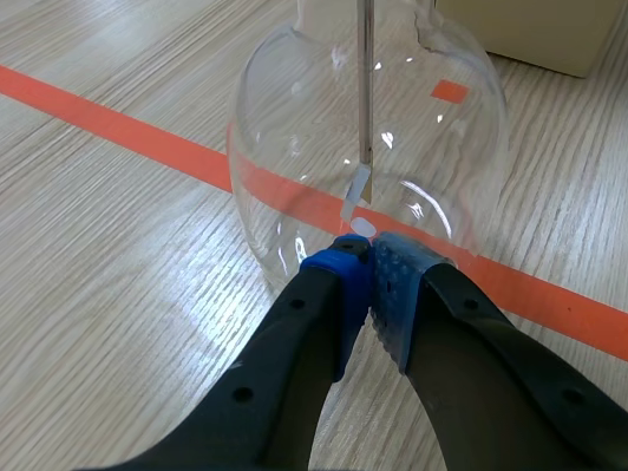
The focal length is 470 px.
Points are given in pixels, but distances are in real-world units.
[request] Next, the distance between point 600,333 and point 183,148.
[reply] about 8.2 inches
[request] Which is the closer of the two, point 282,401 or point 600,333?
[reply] point 282,401
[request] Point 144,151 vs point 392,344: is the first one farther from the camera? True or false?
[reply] true
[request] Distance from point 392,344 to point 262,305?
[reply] about 2.7 inches
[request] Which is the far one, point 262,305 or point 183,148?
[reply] point 183,148
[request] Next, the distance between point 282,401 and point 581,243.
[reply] about 6.6 inches
